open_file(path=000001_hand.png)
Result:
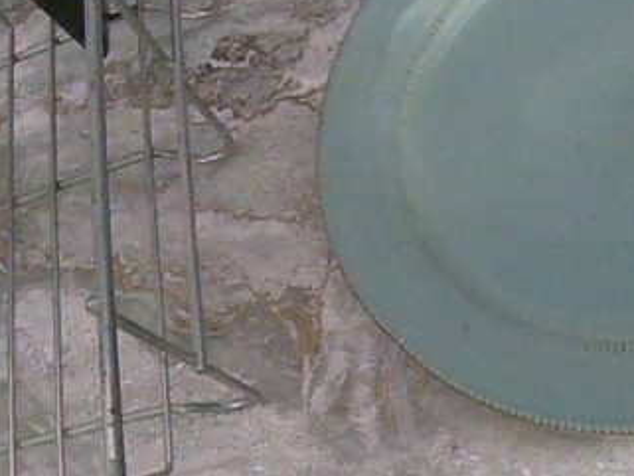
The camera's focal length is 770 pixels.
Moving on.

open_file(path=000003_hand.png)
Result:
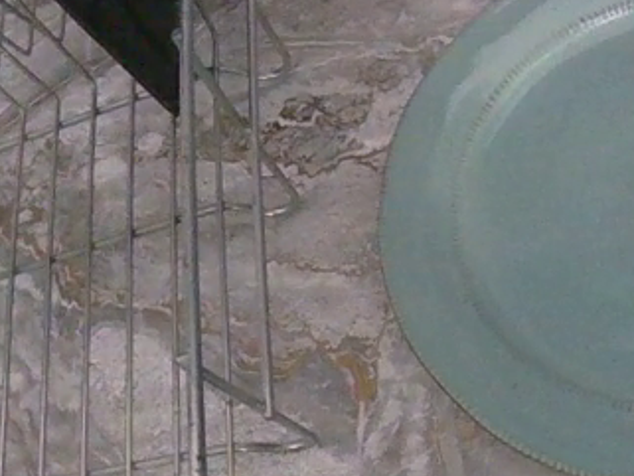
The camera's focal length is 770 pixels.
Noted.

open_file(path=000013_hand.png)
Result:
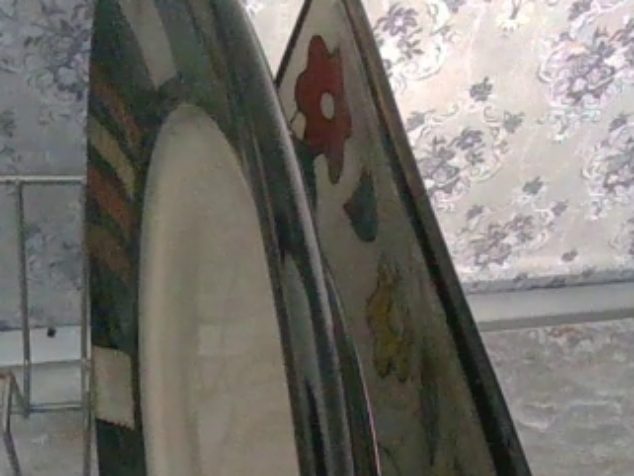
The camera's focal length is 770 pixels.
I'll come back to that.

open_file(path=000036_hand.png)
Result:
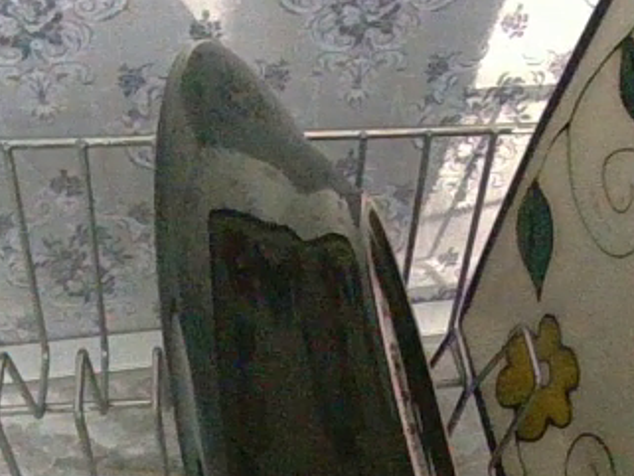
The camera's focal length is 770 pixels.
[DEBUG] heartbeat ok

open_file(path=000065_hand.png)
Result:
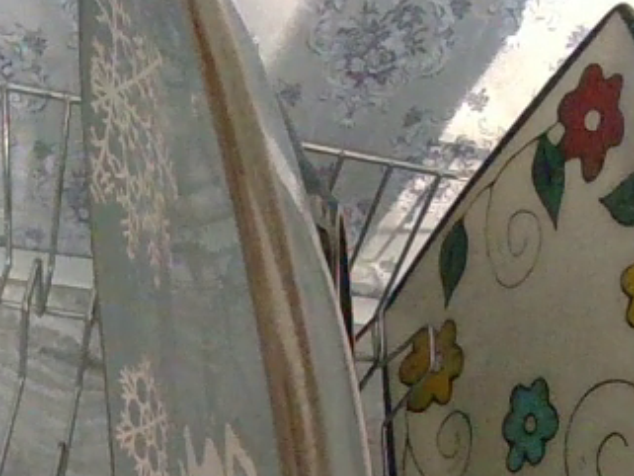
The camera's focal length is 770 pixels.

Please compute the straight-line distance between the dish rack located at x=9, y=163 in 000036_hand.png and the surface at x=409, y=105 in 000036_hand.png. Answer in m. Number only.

0.15

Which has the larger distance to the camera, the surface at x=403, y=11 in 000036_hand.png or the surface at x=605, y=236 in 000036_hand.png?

surface at x=403, y=11 in 000036_hand.png

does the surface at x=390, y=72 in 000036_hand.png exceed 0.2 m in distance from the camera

yes

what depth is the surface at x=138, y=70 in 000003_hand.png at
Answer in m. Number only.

0.35

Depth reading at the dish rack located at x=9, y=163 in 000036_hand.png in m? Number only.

0.28

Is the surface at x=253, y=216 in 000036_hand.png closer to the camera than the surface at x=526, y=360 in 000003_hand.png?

yes

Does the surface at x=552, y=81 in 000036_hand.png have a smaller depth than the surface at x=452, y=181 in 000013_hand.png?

yes

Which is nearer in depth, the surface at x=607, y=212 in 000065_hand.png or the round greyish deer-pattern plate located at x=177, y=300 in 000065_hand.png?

round greyish deer-pattern plate located at x=177, y=300 in 000065_hand.png

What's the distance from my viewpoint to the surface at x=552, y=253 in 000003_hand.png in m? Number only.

0.30

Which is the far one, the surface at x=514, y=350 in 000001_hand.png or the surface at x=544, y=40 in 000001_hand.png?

surface at x=544, y=40 in 000001_hand.png

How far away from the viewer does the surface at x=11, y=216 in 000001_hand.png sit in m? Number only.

0.39

